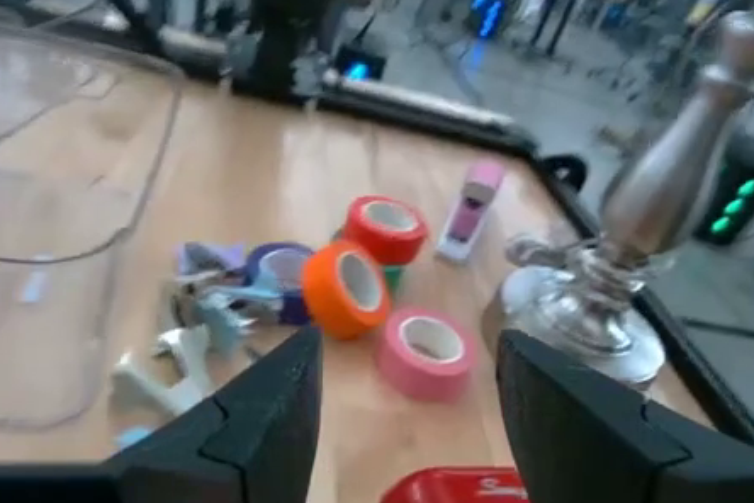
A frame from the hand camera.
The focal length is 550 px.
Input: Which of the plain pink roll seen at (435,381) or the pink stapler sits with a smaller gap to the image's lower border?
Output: the plain pink roll
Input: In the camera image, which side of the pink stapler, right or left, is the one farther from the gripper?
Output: right
